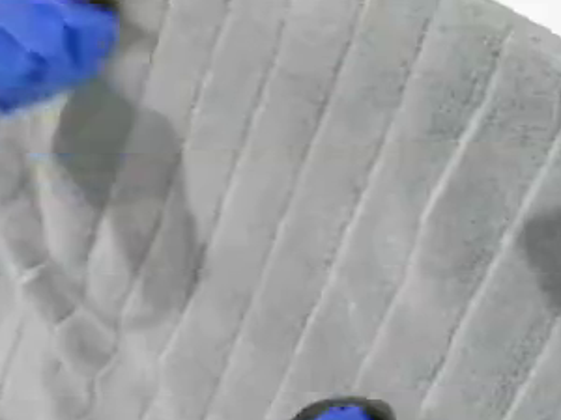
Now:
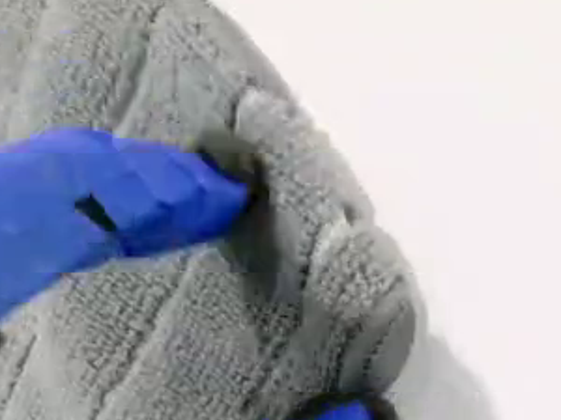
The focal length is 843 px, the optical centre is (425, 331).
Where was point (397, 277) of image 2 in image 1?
out of view
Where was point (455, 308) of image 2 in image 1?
out of view
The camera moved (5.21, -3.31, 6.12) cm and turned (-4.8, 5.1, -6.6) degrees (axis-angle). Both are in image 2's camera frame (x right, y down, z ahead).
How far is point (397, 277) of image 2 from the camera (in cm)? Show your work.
In image 1: out of view, so can't triangulate
Depth by eye ≈ 13.5 cm
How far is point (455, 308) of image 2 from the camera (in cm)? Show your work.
In image 1: out of view, so can't triangulate
Depth by eye ≈ 13.4 cm
